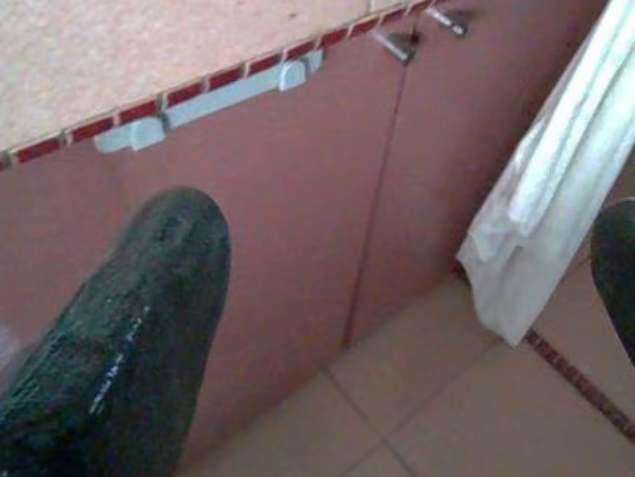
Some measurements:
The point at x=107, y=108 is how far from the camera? Around 10.5 in.
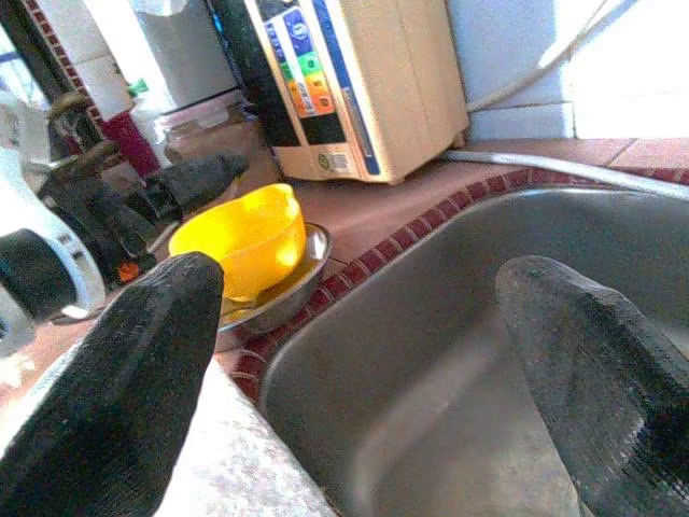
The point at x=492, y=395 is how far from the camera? Around 15.1 in.
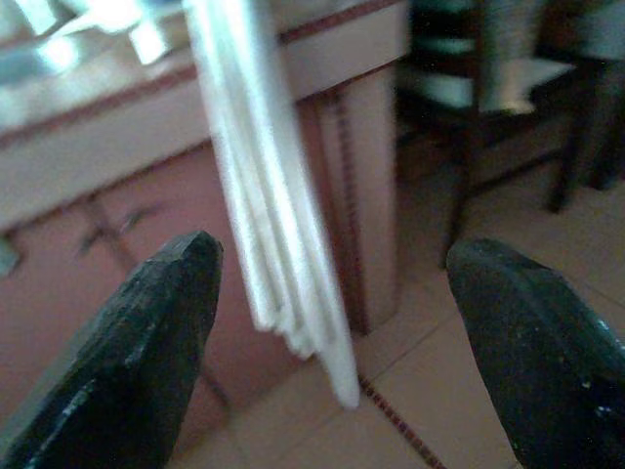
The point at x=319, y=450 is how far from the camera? Around 32.6 in.
